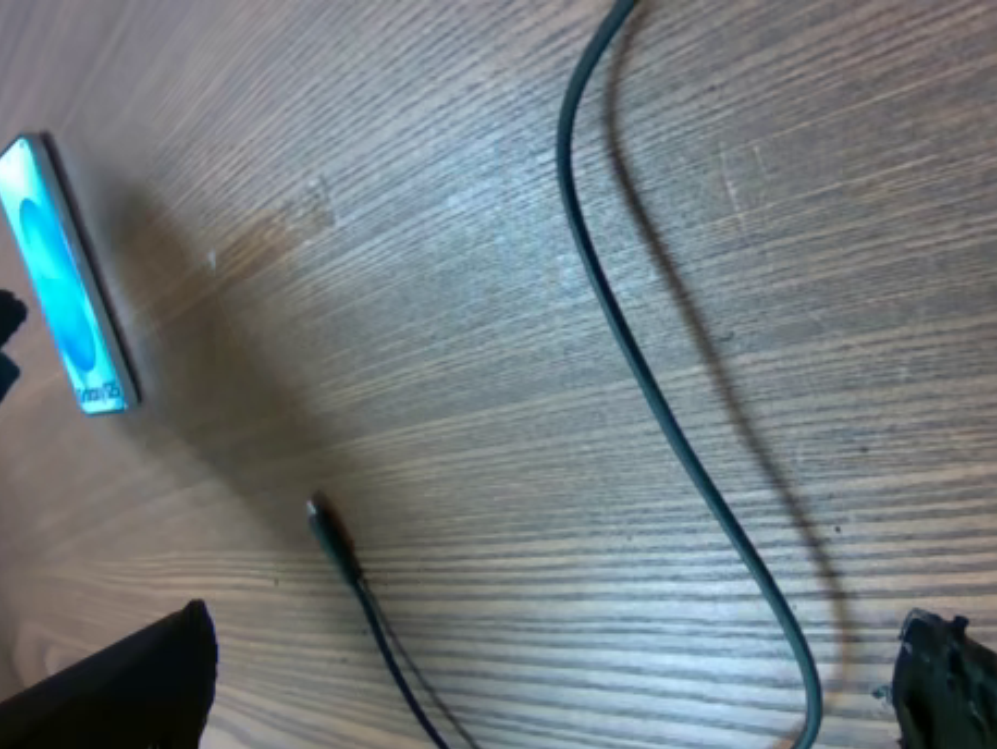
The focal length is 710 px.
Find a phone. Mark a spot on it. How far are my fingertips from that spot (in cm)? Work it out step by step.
Where the fingertips would meet: pixel (555, 649), depth ≈ 9.5 cm
Phone: pixel (29, 186), depth ≈ 35.8 cm
Ahead = object depth - fingertip depth = 35.8 - 9.5 = 26.3 cm
Right of the fingertips ≈ -27.0 cm
Down from the fingertips ≈ -13.9 cm
Straight-line distance = √(ahead² + right² + down²) = √(26.3² + (-27.0)² + (-13.9)²) = 40.2 cm
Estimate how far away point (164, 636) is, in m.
0.083
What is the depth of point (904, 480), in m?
0.158
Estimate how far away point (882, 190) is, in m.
0.144
